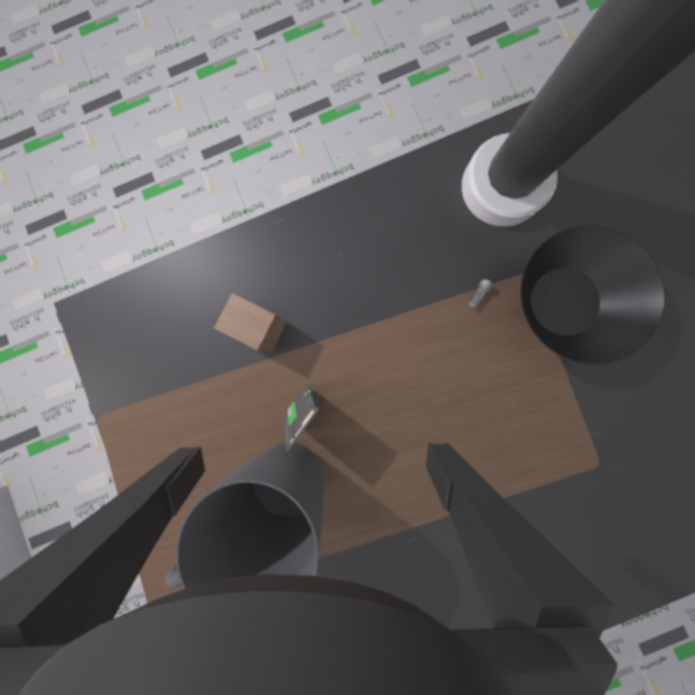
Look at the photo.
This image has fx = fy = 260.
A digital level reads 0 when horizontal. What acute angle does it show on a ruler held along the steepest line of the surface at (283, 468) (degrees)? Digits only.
86
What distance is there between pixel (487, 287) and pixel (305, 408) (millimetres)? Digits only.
219
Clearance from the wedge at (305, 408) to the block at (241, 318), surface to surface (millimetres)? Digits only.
52
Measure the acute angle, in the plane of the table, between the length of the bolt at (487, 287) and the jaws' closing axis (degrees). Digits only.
55
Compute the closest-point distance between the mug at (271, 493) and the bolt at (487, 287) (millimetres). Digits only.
224
